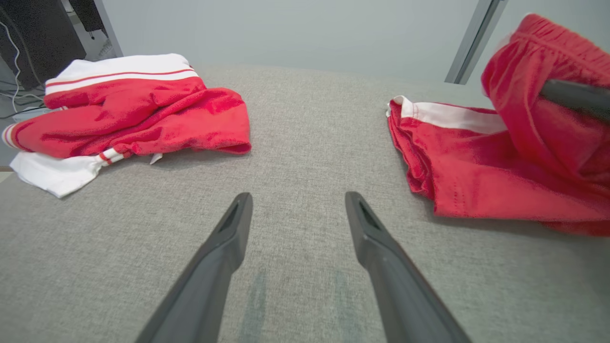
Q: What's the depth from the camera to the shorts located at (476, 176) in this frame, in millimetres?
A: approximately 164 millimetres
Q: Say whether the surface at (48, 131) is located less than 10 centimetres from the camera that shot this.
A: no
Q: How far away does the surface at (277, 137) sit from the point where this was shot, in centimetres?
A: approximately 23.2 centimetres
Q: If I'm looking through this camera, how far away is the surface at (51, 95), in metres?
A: approximately 0.224 metres
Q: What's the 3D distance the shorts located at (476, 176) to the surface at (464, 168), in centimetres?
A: approximately 1.0 centimetres
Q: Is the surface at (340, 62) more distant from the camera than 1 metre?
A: no
